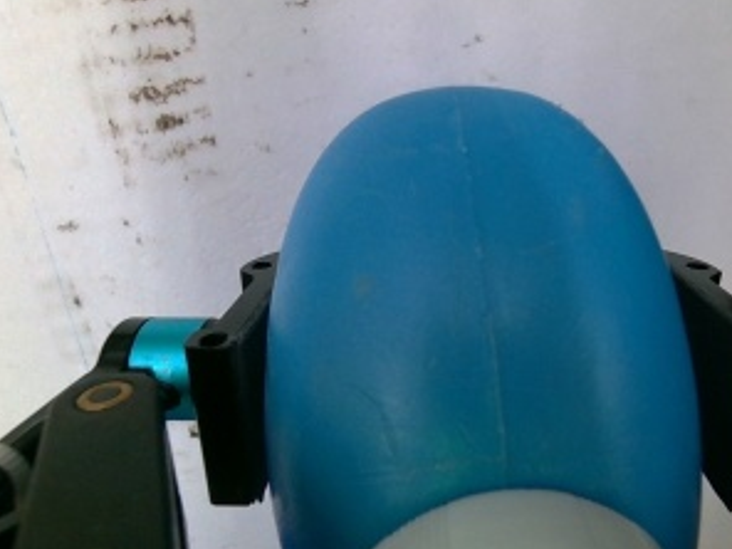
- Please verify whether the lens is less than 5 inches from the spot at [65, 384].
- nope
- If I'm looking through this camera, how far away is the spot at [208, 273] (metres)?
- 0.229 metres
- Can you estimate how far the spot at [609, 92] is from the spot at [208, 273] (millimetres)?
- 175 millimetres
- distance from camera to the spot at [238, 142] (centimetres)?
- 21.2 centimetres
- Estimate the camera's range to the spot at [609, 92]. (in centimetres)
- 19.6 centimetres
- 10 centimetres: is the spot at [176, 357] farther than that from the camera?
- nope
